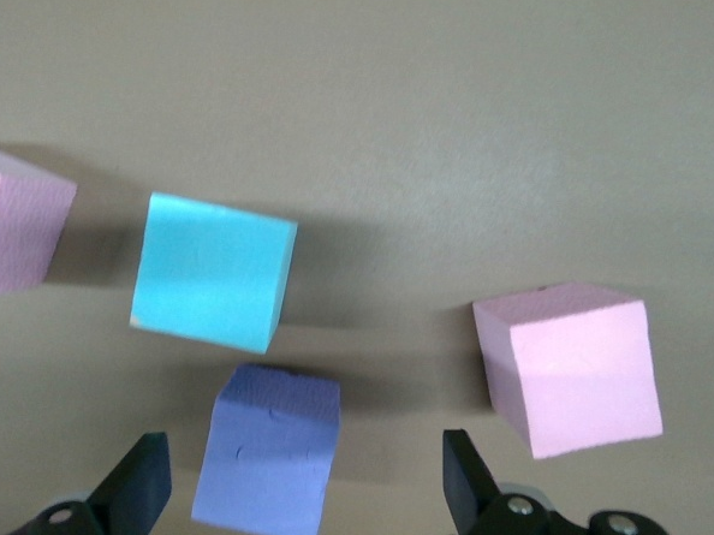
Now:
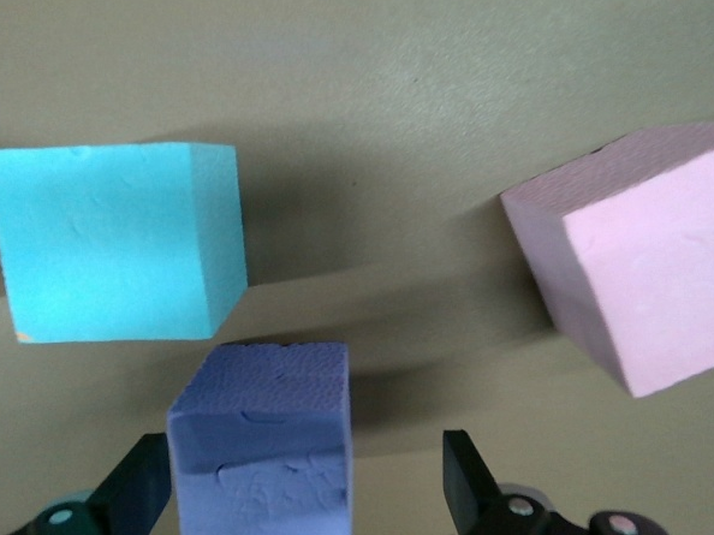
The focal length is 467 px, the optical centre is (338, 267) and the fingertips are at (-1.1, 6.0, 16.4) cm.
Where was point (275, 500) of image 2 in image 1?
[274, 482]
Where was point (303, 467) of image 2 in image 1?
[301, 461]
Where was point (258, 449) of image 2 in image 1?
[272, 440]
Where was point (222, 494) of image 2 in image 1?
[237, 468]
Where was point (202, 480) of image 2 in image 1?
[225, 454]
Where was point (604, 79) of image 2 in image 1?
[554, 244]
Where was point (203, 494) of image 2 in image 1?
[223, 465]
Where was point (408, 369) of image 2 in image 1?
[378, 415]
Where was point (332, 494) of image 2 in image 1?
[316, 487]
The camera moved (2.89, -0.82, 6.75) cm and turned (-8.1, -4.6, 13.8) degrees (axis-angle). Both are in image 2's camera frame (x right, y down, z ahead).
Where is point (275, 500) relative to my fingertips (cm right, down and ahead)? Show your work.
Same point in image 1: (274, 482)
Lens distortion: small
With the camera's turn undone = (274, 482) rotated by (8.1, 4.6, -13.8) degrees = (356, 410)
Disparity in y = 410 - 500 = -90 px
Pixels from centre = 410 - 267 = 143 px
Depth = (focal length · move down - pixels from centre · move ahead) / disparity = (467 · (-0.82) - 143 · 6.75) / (-90) = (-382.94 - 965.25) / (-90) = -1348.19 / (-90) = 15.0 cm
Right of the camera = (x - centre x) · depth / focal length = (275 - 338) · 15.0 / 467 = -2.0 cm
Down from the camera = (y - centre y) · depth / focal length = (500 - 267) · 15.0 / 467 = 7.5 cm
From the fingertips = (right, down, depth) - fingertips = (-2.0, 7.5, 15.0) - (-1.1, 6.0, 16.4) = (-0.9, 1.5, -1.4) cm
Would closing now pinch that exact spot? maybe
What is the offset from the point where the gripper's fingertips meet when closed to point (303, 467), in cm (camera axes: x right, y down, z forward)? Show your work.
Same point in image 1: (301, 461)
Lens distortion: small
With the camera's turn undone = (301, 461) rotated by (8.1, 4.6, -13.8) degrees = (377, 387)
Disparity in y = 387 - 467 = -80 px
Pixels from centre = 387 - 267 = 120 px
Depth = (focal length · move down - pixels from centre · move ahead) / disparity = (467 · (-0.82) - 120 · 6.75) / (-80) = (-382.94 - 810) / (-80) = -1192.94 / (-80) = 14.9 cm
Right of the camera = (x - centre x) · depth / focal length = (303 - 338) · 14.9 / 467 = -1.1 cm
Down from the camera = (y - centre y) · depth / focal length = (467 - 267) · 14.9 / 467 = 6.4 cm
From the fingertips = (right, down, depth) - fingertips = (-1.1, 6.4, 14.9) - (-1.1, 6.0, 16.4) = (0.0, 0.4, -1.5) cm
Would closing now pinch that exact spot? yes
